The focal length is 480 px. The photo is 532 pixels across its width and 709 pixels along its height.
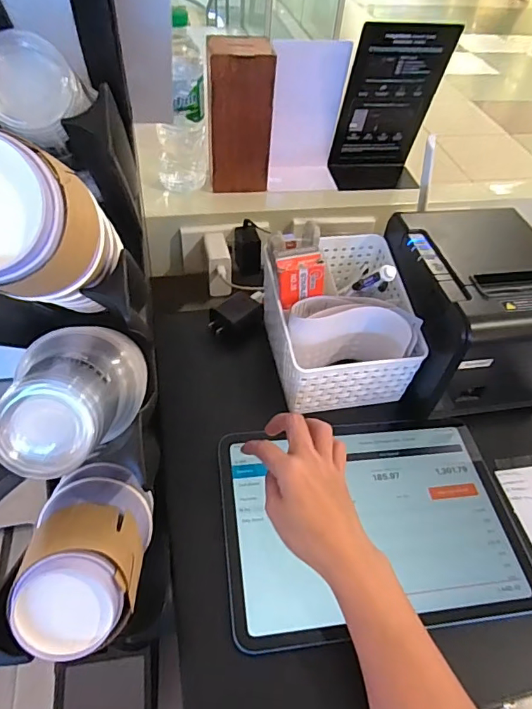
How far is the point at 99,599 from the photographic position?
295mm

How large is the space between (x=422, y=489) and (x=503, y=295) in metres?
0.185

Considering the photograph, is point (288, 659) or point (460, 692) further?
point (288, 659)

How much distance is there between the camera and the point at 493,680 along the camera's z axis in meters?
0.369

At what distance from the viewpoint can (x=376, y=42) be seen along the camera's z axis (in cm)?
55.6

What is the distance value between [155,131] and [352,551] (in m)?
0.546

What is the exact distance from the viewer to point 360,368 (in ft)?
1.448

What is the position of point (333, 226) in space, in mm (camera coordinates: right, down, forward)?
(92, -175, 652)

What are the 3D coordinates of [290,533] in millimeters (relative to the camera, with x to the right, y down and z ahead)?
(17, 129, 341)

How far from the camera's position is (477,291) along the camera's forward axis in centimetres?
41.3

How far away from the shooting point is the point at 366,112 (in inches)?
25.19

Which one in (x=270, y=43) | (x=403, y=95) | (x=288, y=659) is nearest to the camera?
(x=288, y=659)

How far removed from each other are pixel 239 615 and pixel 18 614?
5.92 inches

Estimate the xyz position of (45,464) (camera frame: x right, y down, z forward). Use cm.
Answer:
(-12.7, 6.4, 27.6)

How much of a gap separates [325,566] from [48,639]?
0.590 feet

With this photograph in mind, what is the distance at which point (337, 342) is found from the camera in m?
0.474

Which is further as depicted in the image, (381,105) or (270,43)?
(381,105)

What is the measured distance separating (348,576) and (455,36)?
604 millimetres

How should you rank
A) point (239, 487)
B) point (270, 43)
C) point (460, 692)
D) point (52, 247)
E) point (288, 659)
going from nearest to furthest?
point (52, 247)
point (460, 692)
point (288, 659)
point (239, 487)
point (270, 43)

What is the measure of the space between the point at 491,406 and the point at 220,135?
45.1 centimetres

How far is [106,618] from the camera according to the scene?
11.67 inches

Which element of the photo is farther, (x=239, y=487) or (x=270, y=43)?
(x=270, y=43)

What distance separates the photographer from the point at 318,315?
450 millimetres
